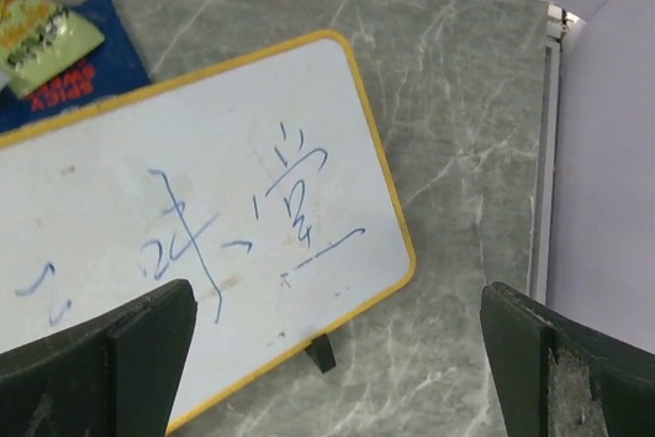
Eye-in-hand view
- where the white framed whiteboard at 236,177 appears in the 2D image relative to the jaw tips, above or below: above
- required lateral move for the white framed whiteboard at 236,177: left
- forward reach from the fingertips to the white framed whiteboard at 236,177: 152 mm
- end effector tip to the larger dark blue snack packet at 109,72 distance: 382 mm
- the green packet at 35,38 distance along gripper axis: 299 mm
